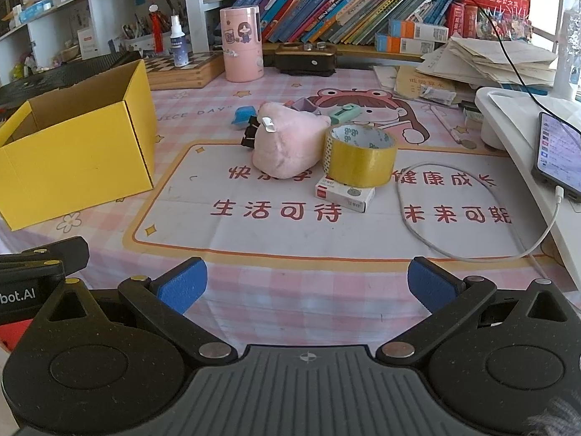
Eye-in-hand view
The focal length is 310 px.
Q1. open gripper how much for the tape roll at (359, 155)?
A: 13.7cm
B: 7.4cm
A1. B

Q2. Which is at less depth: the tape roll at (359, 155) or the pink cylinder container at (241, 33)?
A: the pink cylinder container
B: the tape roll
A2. B

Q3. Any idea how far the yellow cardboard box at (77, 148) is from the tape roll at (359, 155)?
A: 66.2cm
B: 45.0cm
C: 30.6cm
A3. C

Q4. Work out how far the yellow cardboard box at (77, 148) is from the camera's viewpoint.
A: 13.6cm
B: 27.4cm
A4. B

